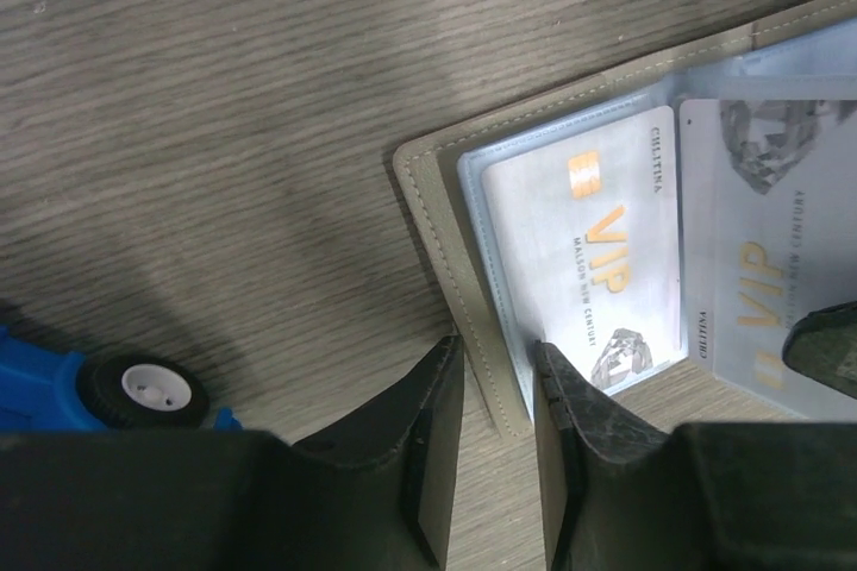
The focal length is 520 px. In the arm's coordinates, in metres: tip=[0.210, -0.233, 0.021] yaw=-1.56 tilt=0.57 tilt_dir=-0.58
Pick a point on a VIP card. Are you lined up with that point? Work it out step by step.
VIP card: pixel (583, 193)
Going straight down, the gripper lands at: (486, 339)
Gap right in the image ~ 0.025 m
Gap up in the image ~ 0.045 m
Image right, in the arm's axes = (cos(yaw), sin(yaw)) = (cos(-1.56), sin(-1.56)) = (0.011, -1.000)
Image up, in the arm's axes = (-sin(yaw), cos(yaw)) = (1.000, 0.011)
Move = gap right * image right + gap up * image up = 0.025 * (0.011, -1.000) + 0.045 * (1.000, 0.011) = (0.045, -0.025) m
Goal = tip + move = (0.210, -0.233) + (0.045, -0.025) = (0.255, -0.258) m
Length of the move = sqrt(0.045**2 + (-0.025)**2) = 0.051 m
Lined up (within 0.02 m)? 0.051 >= 0.02, so no
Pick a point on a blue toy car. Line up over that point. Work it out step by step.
Blue toy car: pixel (135, 391)
Going straight down, the gripper lands at: (486, 339)
Gap right in the image ~ -0.087 m
Gap up in the image ~ 0.009 m, after correcting for the viewing angle (in raw pixels, the point is below the landing spot)
Image right, in the arm's axes = (cos(yaw), sin(yaw)) = (cos(-1.56), sin(-1.56)) = (0.011, -1.000)
Image up, in the arm's axes = (-sin(yaw), cos(yaw)) = (1.000, 0.011)
Move = gap right * image right + gap up * image up = -0.087 * (0.011, -1.000) + 0.009 * (1.000, 0.011) = (0.008, 0.087) m
Goal = tip + move = (0.210, -0.233) + (0.008, 0.087) = (0.218, -0.146) m
Length of the move = sqrt(0.008**2 + 0.087**2) = 0.087 m
Already lined up (within 0.02 m)? 0.087 >= 0.02, so no
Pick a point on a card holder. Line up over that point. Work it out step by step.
Card holder: pixel (793, 36)
Going straight down, the gripper lands at: (486, 339)
Gap right in the image ~ 0.090 m
Gap up in the image ~ 0.085 m
Image right, in the arm's axes = (cos(yaw), sin(yaw)) = (cos(-1.56), sin(-1.56)) = (0.011, -1.000)
Image up, in the arm's axes = (-sin(yaw), cos(yaw)) = (1.000, 0.011)
Move = gap right * image right + gap up * image up = 0.090 * (0.011, -1.000) + 0.085 * (1.000, 0.011) = (0.086, -0.089) m
Goal = tip + move = (0.210, -0.233) + (0.086, -0.089) = (0.296, -0.322) m
Length of the move = sqrt(0.086**2 + (-0.089)**2) = 0.124 m
Already lined up (within 0.02 m)? 0.124 >= 0.02, so no
